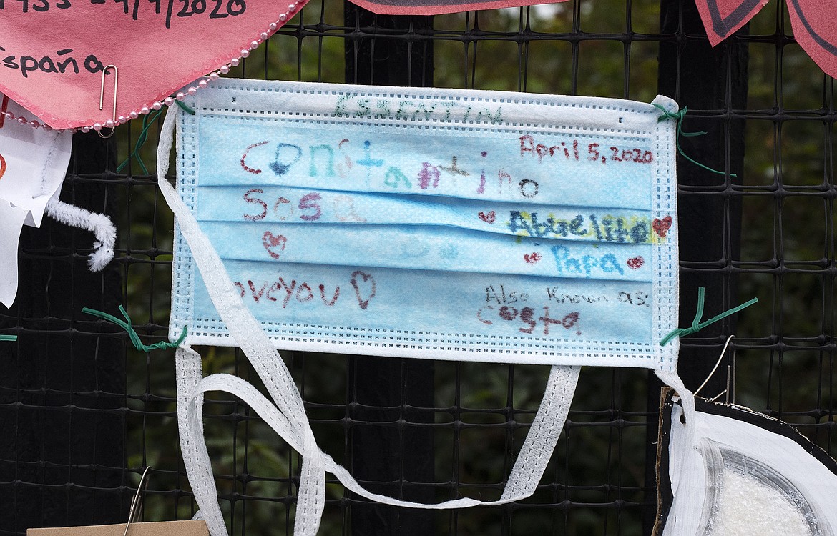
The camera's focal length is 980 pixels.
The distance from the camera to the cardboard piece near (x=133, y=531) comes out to 33.9 centimetres.
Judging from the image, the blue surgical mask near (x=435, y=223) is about 17.4 centimetres long.
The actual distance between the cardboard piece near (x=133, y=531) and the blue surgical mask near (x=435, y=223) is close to 15.0 centimetres.
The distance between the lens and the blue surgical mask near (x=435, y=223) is 33.9 centimetres.
